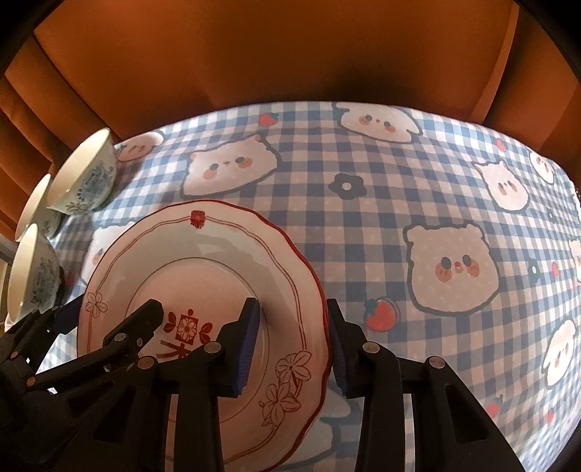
Tell me the distance from the camera to the point at (476,244). Report lengths in centimeters. Answer in a sentence. The camera sees the point at (476,244) at a depth of 14.7 centimeters.
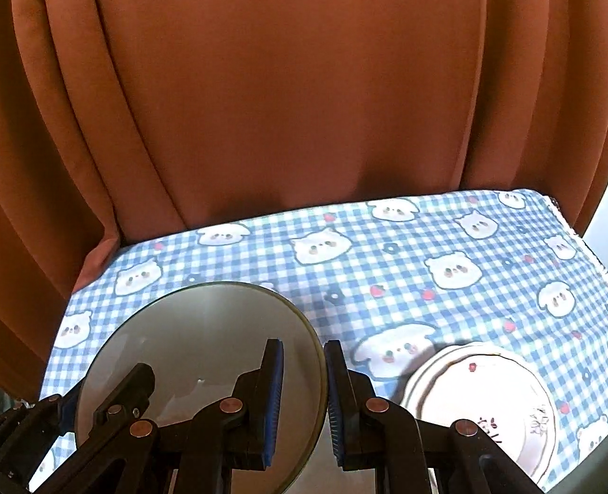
Tell me the distance from the camera to the point at (390,179). Report lengths in centimeters. Answer in a sentence. The camera sees the point at (390,179) at a depth of 56.6 centimeters.
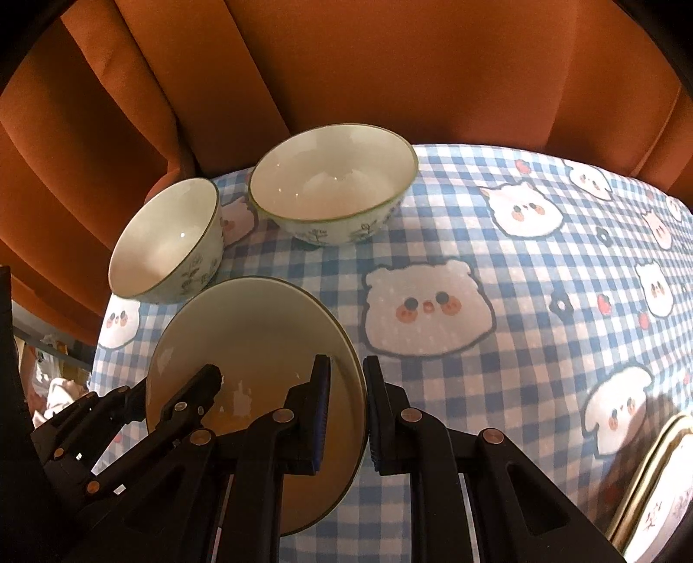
Tell me the distance from the camera to the point at (179,254). Report lengths in centimeters. Answer in a sentence. The camera sees the point at (179,254) at a depth of 22.7 centimeters.
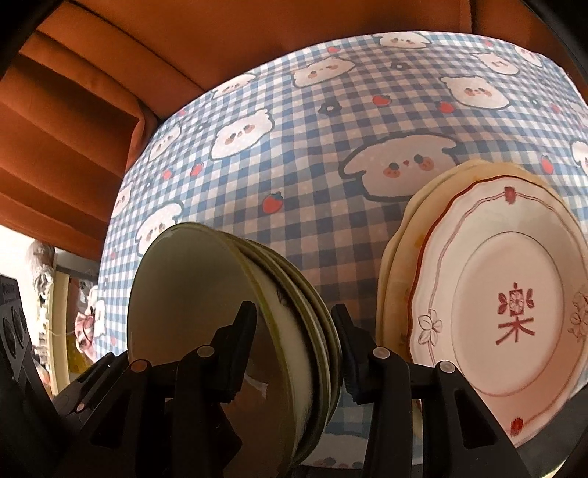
Tell me the distance from the camera to the point at (297,318). Report lengths in centimeters. Answer in a sentence. The camera sees the point at (297,318) at a depth of 8.4 centimeters.
